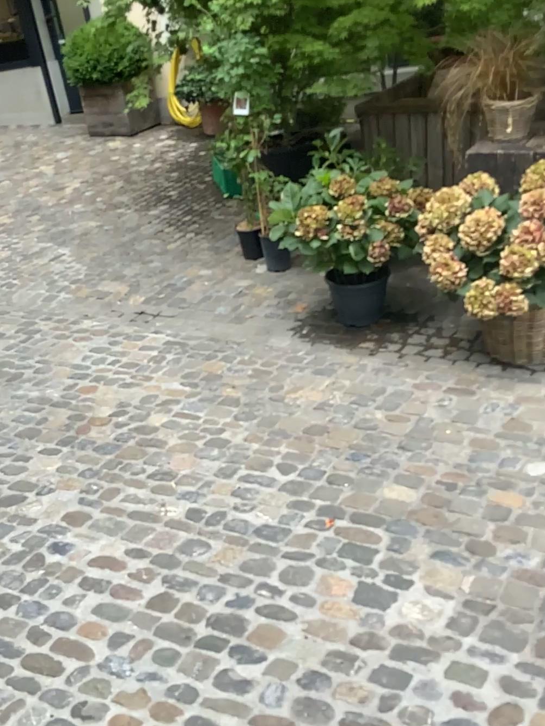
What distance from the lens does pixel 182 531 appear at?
2714 millimetres

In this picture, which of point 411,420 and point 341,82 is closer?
point 411,420

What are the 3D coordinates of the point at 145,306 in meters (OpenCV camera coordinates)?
(-0.69, -0.31, 4.72)

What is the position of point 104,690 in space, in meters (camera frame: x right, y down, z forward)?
(-0.42, 0.81, 2.10)

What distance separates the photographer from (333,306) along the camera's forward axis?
414 centimetres

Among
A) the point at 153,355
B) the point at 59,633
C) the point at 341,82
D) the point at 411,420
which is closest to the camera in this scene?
the point at 59,633

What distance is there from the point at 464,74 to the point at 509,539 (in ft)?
7.40

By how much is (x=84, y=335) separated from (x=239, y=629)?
247 centimetres

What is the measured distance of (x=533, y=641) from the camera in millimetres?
2116

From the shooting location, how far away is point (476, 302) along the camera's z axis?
10.9 ft

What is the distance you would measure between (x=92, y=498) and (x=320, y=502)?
2.62 ft

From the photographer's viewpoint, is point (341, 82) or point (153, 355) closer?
point (153, 355)

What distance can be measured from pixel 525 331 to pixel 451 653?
1662 millimetres

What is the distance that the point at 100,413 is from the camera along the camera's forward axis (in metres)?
3.56

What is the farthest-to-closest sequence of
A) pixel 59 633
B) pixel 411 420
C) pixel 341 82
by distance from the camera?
pixel 341 82
pixel 411 420
pixel 59 633

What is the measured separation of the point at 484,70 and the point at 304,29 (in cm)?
125

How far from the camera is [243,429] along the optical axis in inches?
130

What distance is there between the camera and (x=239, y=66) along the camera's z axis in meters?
4.81

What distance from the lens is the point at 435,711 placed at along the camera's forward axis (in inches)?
76.4

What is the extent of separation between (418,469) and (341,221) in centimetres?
143

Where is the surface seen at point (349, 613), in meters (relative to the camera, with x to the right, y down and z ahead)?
(0.21, 0.66, 2.28)

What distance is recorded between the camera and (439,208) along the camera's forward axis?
3457 mm
